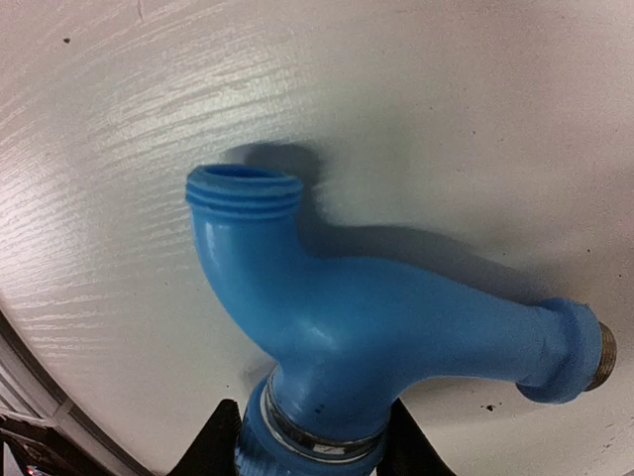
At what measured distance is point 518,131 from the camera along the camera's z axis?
58 millimetres

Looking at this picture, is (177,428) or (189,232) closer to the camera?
(189,232)

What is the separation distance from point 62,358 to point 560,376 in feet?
0.554

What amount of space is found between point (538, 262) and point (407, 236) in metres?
0.037

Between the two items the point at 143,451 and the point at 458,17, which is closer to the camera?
the point at 458,17

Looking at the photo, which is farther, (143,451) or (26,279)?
(143,451)

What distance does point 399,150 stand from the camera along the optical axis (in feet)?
0.204

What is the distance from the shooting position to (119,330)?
93 mm

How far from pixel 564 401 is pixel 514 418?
4.9 cm

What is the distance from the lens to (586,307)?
0.069 meters

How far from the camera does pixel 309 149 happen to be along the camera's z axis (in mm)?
63

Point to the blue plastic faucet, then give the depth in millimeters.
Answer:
[376,317], 59 millimeters

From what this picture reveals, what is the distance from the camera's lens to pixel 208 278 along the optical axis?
0.062 metres

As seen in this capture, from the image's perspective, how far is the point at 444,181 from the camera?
0.212 ft

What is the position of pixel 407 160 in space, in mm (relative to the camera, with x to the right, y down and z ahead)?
(19, -15, 63)

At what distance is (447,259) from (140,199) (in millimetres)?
71

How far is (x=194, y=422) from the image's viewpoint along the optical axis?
0.117 metres

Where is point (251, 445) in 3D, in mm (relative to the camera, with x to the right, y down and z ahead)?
(-14, 51, 73)
